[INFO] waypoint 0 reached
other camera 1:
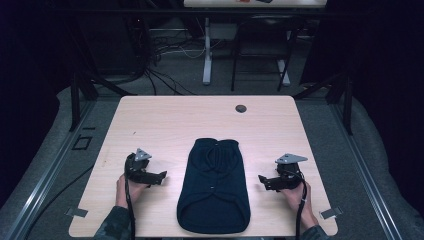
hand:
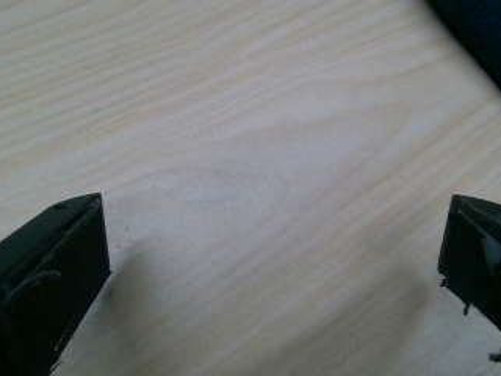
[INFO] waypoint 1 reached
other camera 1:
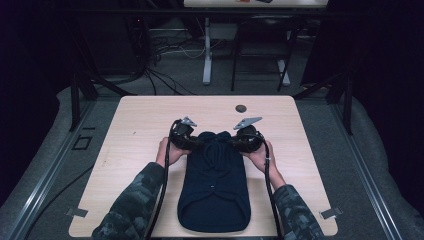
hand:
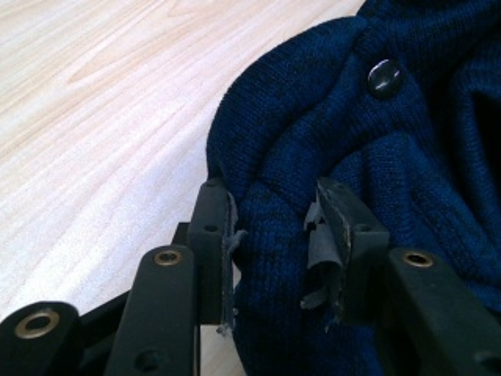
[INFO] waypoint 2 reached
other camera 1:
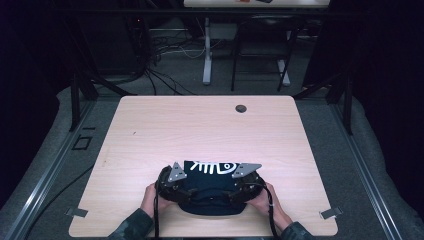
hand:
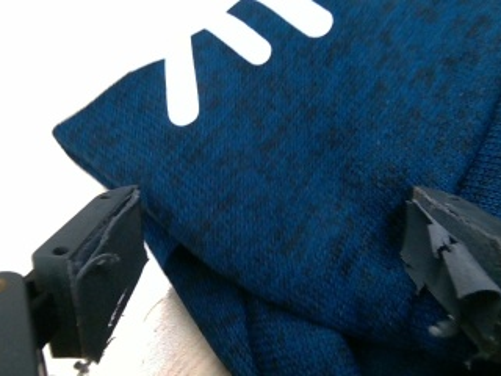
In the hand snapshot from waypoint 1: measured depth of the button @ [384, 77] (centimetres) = 12.5
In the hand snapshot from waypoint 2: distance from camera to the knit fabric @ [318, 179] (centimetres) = 11.3
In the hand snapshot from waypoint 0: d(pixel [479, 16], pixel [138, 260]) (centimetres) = 17.7
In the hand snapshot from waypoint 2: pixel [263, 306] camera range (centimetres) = 9.0
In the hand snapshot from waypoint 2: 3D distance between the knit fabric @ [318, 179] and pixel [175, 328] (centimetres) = 6.4
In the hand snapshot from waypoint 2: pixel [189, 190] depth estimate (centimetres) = 10.9
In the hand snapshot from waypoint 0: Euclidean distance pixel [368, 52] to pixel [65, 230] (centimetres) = 14.8
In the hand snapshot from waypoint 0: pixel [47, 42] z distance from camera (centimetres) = 15.0
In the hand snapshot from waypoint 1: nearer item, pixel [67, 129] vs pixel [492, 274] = pixel [492, 274]
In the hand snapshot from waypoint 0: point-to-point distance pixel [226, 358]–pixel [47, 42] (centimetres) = 15.3
